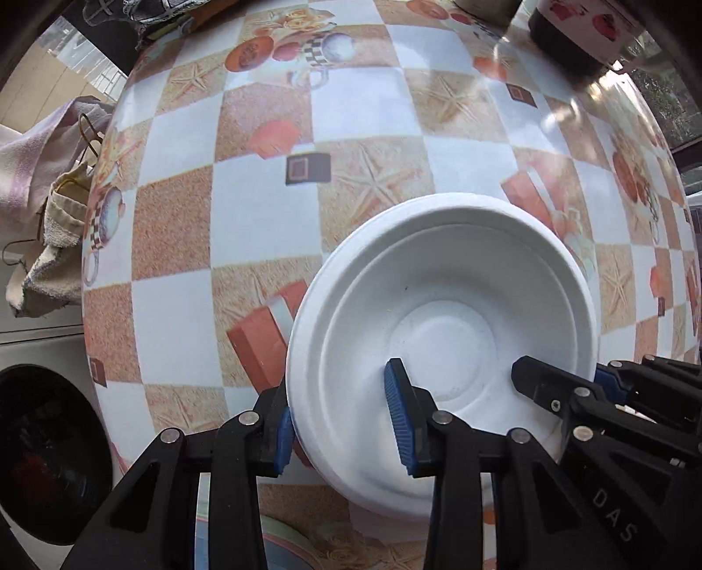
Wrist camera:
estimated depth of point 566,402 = 8 cm.
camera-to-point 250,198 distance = 14 cm.
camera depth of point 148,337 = 14 cm.
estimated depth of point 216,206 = 14 cm.
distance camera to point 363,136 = 14 cm.
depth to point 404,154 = 14 cm.
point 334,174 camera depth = 14 cm.
